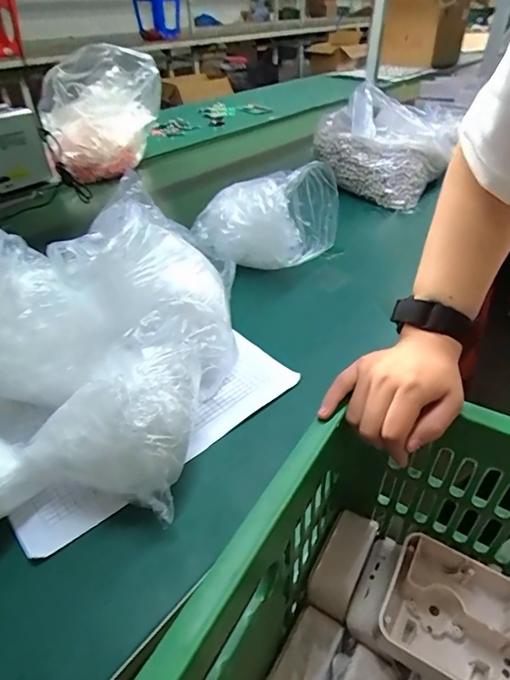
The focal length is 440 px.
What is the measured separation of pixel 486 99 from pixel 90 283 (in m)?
0.344

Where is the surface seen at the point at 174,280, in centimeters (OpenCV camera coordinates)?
(-7.9, -5.8, 42.8)

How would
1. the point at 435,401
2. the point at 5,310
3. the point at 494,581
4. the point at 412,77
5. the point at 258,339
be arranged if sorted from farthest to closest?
1. the point at 412,77
2. the point at 258,339
3. the point at 494,581
4. the point at 5,310
5. the point at 435,401

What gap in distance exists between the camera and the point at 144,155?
1.093 metres

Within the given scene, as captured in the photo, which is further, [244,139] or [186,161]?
[244,139]

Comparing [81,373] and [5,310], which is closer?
[5,310]

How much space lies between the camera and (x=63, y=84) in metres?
1.017

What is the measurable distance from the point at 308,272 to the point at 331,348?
0.157 meters

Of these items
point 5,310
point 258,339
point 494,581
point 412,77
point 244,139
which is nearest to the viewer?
point 5,310

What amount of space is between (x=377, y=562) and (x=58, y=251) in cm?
45.3

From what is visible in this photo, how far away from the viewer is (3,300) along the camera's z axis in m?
0.364

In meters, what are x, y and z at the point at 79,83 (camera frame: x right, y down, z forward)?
(-0.405, -0.590, 1.013)

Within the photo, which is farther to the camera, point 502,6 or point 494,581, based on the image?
point 502,6

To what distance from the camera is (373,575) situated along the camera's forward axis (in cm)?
43.9

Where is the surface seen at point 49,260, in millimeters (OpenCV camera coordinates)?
(-197, -76, 421)

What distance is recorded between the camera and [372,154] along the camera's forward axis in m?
0.849

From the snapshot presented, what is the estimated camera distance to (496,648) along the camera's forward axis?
0.374m

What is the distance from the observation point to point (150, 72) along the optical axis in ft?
3.146

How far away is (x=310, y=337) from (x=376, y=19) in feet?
5.044

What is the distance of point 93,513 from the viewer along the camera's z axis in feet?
1.177

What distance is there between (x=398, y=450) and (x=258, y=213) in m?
0.388

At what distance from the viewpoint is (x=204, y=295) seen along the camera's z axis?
451 mm

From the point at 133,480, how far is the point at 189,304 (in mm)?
159
